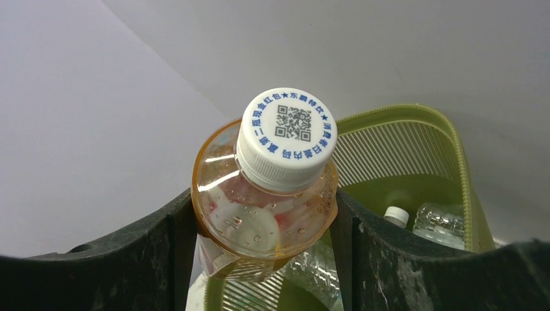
Question: Of the surface at (129, 111) and the surface at (298, 247), which has the smaller depth?
Answer: The surface at (298, 247).

Question: Say how far the surface at (283, 115) is from the surface at (129, 111).
Answer: About 0.761 m.

Question: What's nearer the camera in this picture, the surface at (325, 174) or the surface at (65, 158)?
Answer: The surface at (325, 174).

Question: In this picture, how far from the camera is the surface at (43, 107)?
Answer: About 0.648 m.

Question: Depth ordering question: the surface at (283, 115) in front of the surface at (295, 73) relative to the camera?
Answer: Yes.

